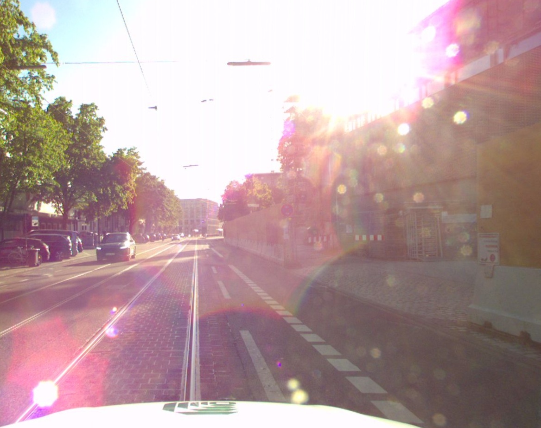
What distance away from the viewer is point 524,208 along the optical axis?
7295 mm

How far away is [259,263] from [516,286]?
16835mm

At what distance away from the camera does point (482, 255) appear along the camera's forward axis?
323 inches

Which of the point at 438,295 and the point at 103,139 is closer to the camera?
the point at 438,295

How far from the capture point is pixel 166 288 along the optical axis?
11.7 metres

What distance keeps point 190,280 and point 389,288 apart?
5957mm

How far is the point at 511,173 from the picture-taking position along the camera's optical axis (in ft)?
24.9

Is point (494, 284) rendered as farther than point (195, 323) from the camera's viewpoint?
Yes

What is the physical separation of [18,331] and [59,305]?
2544 millimetres

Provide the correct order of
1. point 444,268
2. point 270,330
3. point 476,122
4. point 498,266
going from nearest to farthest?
1. point 270,330
2. point 498,266
3. point 444,268
4. point 476,122

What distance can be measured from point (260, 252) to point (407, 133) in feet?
70.5

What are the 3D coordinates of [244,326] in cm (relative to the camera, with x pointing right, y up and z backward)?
(-46, -177, -714)

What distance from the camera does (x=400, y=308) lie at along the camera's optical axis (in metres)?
9.81

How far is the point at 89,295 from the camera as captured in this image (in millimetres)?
10502

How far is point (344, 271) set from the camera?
17902 millimetres

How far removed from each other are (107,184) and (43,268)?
52.5ft

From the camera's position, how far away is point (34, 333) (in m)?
6.15

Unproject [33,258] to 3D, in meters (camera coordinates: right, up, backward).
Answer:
(-12.45, -2.28, -21.70)

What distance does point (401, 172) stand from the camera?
45.1 m

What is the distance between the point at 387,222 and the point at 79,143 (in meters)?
22.3

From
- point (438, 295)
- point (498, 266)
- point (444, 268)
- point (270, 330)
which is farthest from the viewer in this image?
point (444, 268)

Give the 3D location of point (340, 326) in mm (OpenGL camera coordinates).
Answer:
(1075, -1816, -7621)
